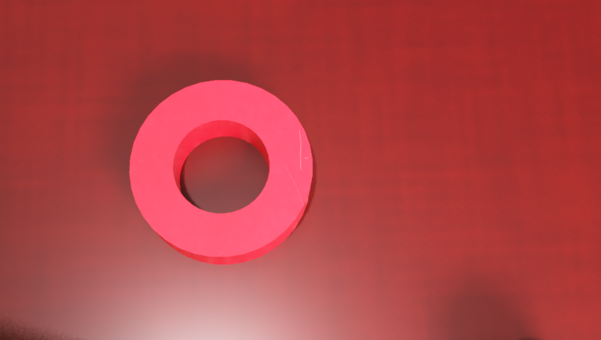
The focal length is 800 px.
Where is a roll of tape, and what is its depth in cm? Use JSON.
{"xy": [202, 124], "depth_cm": 27.0}
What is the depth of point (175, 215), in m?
0.262
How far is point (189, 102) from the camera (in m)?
0.271
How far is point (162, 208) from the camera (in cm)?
26.2
